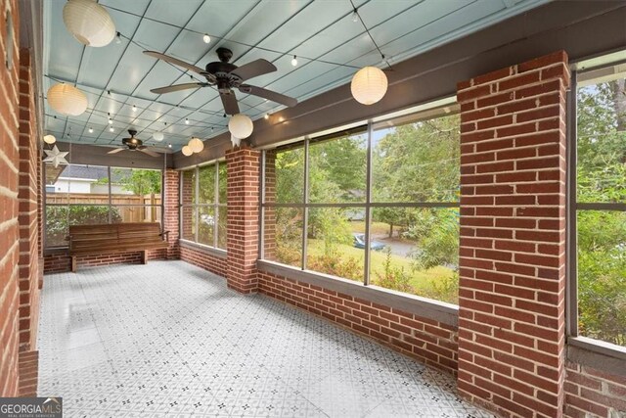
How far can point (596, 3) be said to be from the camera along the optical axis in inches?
69.4

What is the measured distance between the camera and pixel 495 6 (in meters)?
2.00

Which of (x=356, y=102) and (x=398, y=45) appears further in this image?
(x=356, y=102)

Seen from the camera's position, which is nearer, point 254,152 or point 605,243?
point 605,243

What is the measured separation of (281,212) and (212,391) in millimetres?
2879

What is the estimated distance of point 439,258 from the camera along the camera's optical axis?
339cm

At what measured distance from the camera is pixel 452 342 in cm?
249

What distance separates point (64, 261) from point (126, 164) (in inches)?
95.7

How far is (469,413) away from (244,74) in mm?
3024

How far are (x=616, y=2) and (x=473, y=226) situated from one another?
1533mm

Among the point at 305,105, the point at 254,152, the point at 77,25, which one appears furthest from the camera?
the point at 254,152

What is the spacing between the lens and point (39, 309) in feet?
12.5

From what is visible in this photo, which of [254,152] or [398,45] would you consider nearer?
[398,45]

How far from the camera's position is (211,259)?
606 cm

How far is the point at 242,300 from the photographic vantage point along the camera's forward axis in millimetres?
4344

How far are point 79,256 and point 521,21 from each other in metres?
7.94

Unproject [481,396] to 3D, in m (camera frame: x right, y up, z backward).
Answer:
(1.21, -1.35, -2.11)

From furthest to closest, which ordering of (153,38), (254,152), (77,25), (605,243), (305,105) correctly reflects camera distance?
(254,152)
(305,105)
(153,38)
(605,243)
(77,25)

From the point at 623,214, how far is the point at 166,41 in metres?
3.66

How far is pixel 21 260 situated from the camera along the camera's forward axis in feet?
6.38

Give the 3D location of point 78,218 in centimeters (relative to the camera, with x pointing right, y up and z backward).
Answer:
(-525, -22, -659)

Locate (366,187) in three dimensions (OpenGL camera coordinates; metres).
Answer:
(0.60, 0.24, -3.30)

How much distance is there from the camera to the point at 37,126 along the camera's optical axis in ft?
12.1
